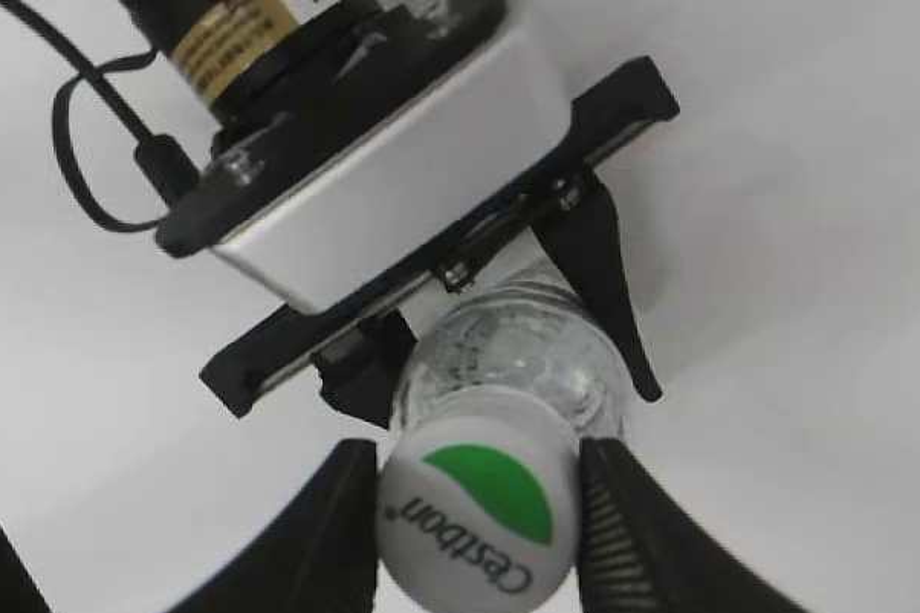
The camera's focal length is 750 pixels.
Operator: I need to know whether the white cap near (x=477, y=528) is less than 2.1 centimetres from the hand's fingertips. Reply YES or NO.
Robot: YES
